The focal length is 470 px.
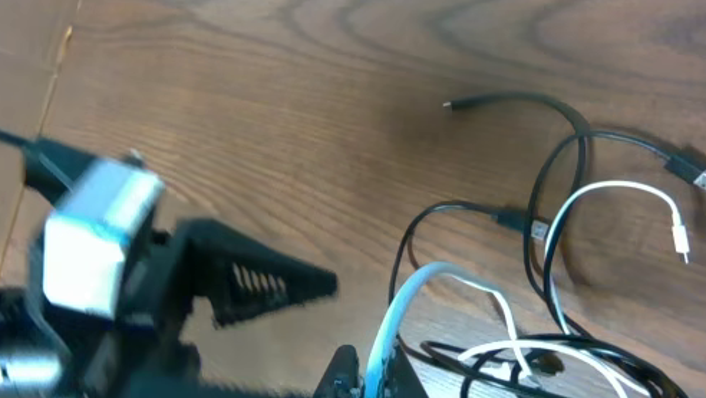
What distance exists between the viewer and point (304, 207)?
492 millimetres

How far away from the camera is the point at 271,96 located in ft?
1.794

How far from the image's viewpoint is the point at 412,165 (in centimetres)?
43.4

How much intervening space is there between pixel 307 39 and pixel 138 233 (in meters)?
0.412

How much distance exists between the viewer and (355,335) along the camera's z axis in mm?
433

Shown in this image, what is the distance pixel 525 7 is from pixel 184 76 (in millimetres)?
448

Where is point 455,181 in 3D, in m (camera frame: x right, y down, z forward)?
(0.090, -0.015, 0.408)

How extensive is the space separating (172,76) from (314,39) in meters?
0.247

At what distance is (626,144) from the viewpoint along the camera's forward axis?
343 mm

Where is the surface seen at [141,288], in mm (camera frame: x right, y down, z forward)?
(-93, 39, 204)

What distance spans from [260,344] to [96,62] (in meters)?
0.576

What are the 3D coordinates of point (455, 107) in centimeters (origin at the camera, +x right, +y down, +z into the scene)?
(9.2, -8.2, 42.1)

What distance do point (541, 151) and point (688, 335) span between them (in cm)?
16.4

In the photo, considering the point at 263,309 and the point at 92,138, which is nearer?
the point at 263,309

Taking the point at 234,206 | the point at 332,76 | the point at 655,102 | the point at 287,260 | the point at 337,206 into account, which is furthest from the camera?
the point at 234,206

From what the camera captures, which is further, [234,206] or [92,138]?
[92,138]

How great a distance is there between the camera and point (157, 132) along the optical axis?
0.654m

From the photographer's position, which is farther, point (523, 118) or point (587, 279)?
point (523, 118)

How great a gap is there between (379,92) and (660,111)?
0.240 meters

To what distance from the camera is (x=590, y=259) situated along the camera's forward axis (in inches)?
13.40

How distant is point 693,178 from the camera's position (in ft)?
1.037

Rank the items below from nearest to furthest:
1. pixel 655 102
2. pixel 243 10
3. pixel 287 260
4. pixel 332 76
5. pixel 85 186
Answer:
pixel 85 186, pixel 287 260, pixel 655 102, pixel 332 76, pixel 243 10

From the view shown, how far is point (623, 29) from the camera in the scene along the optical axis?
35.8 cm
